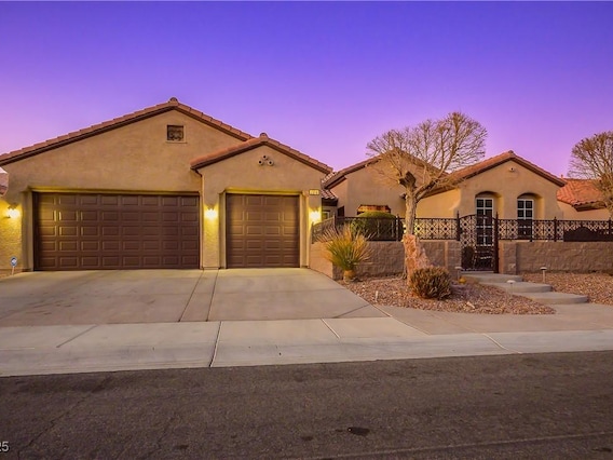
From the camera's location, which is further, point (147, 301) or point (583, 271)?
point (583, 271)

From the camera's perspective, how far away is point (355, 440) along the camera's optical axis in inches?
134

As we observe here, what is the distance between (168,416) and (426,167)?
33.1ft

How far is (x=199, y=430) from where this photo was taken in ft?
11.6

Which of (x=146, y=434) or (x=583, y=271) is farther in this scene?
(x=583, y=271)

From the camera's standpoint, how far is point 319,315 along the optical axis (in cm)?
822

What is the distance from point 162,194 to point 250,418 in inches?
499

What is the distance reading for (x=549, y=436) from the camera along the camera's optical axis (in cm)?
350

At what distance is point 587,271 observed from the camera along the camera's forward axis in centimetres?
1418

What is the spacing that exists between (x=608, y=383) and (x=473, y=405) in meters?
1.91

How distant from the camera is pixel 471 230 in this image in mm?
14999

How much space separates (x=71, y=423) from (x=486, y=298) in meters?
8.84

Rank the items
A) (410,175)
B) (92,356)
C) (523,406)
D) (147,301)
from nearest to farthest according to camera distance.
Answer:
(523,406) < (92,356) < (147,301) < (410,175)

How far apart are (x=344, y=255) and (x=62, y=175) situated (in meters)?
10.4

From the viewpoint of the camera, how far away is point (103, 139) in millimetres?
14727

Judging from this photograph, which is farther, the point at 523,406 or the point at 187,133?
the point at 187,133

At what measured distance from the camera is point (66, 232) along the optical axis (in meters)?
14.5

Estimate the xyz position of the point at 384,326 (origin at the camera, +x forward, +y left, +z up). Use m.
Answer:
(7.40, -1.38, -1.71)

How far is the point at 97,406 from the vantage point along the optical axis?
4.01 m

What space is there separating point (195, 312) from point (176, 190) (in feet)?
25.5

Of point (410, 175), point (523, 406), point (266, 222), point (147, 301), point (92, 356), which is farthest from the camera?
point (266, 222)

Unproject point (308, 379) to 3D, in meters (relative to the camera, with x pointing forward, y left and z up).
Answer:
(4.86, -0.02, -1.75)

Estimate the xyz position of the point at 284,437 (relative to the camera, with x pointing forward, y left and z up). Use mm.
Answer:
(3430, 185, -1721)
